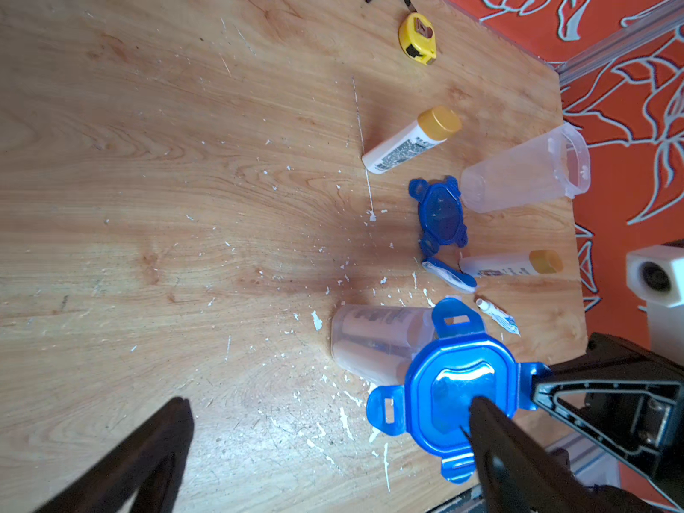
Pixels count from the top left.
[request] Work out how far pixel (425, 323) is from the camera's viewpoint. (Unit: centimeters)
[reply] 21.5 centimeters, roughly.
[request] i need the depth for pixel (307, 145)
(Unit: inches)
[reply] Roughly 12.9 inches from the viewpoint.
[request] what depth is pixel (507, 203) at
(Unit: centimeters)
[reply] The depth is 41.9 centimeters.
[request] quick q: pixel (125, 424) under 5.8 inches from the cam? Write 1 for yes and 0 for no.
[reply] 0
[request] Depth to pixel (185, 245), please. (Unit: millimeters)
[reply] Close to 255 millimeters.
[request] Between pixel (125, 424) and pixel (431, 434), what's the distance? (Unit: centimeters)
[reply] 23.1 centimeters
